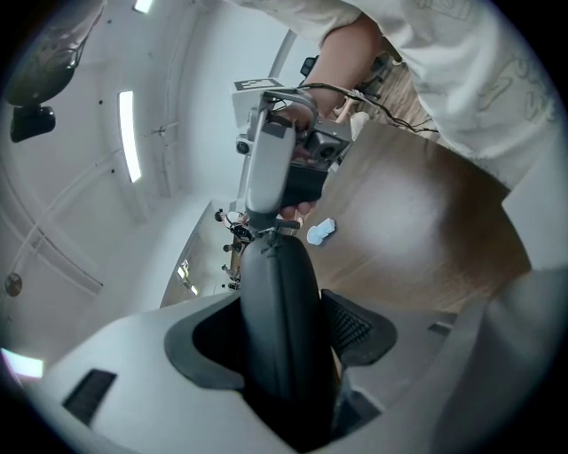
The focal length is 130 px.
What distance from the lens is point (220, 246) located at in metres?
5.108

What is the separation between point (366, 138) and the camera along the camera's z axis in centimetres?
37.4

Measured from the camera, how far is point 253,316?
63 millimetres

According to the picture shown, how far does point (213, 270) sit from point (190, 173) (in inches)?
163.22

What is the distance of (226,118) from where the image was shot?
200.0cm

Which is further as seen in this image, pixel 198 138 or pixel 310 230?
pixel 198 138

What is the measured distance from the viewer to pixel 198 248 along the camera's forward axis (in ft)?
15.678

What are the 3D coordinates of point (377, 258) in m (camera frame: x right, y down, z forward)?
(0.224, 0.076, 0.272)

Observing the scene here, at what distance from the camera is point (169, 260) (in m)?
1.927

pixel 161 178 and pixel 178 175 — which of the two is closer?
pixel 161 178

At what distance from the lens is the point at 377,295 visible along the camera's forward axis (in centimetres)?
24.2

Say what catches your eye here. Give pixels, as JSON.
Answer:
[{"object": "glasses case", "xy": [277, 301]}]

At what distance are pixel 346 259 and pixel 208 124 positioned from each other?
3.124 meters

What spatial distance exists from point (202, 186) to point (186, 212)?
0.787 metres

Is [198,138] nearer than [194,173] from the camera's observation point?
Yes

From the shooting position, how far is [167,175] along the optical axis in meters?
2.318

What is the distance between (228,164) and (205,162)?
543mm

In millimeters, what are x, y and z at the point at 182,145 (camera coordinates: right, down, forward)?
(-2172, -1751, 2245)
